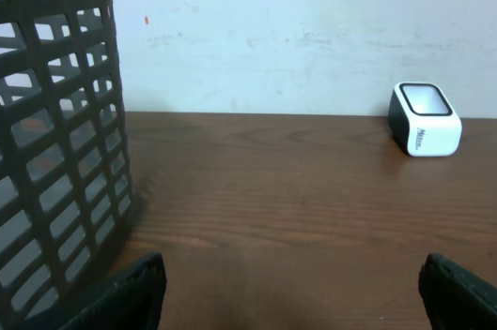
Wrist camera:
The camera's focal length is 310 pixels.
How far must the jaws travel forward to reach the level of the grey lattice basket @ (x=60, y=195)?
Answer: 4.0 inches
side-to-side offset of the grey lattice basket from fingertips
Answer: Left by 6.1 inches
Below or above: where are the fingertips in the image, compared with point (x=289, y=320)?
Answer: Above
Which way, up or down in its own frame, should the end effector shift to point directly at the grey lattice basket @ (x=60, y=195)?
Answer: Down
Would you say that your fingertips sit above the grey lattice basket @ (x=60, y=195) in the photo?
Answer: No
